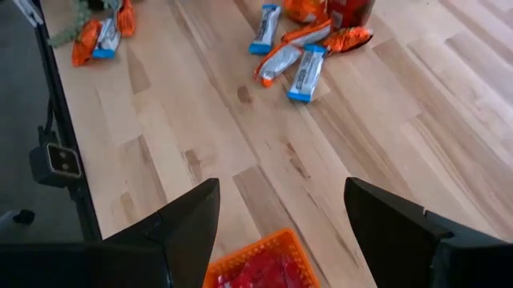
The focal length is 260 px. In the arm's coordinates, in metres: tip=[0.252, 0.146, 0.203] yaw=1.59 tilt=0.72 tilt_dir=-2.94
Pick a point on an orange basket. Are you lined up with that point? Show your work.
Orange basket: at (282, 242)
Spot straight below the gripper: (299, 220)
Gap right in the image ≈ -0.018 m
Gap up in the image ≈ -0.025 m
Image right, in the arm's axes = (cos(yaw), sin(yaw)) = (cos(1.59), sin(1.59)) = (-0.019, 1.000)
Image up, in the arm's axes = (-sin(yaw), cos(yaw)) = (-1.000, -0.019)
Move = gap right * image right + gap up * image up = -0.018 * (-0.019, 1.000) + (-0.025) * (-1.000, -0.019) = (0.025, -0.018) m
Target = tip + move = (0.252, 0.146) + (0.025, -0.018) = (0.277, 0.128) m
Distance to move = sqrt(0.025^2 + (-0.018)^2) = 0.031 m
Lined up (within 0.02 m)? 0.031 >= 0.02, so no
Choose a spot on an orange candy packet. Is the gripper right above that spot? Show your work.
Orange candy packet: at (349, 38)
Spot straight below the gripper: (299, 220)
Gap right in the image ≈ 0.084 m
Gap up in the image ≈ 0.244 m
Image right, in the arm's axes = (cos(yaw), sin(yaw)) = (cos(1.59), sin(1.59)) = (-0.019, 1.000)
Image up, in the arm's axes = (-sin(yaw), cos(yaw)) = (-1.000, -0.019)
Move = gap right * image right + gap up * image up = 0.084 * (-0.019, 1.000) + 0.244 * (-1.000, -0.019) = (-0.246, 0.079) m
Target = tip + move = (0.252, 0.146) + (-0.246, 0.079) = (0.006, 0.225) m
Distance to move = sqrt((-0.246)^2 + 0.079^2) = 0.258 m
Lined up (within 0.02 m)? 0.258 >= 0.02, so no
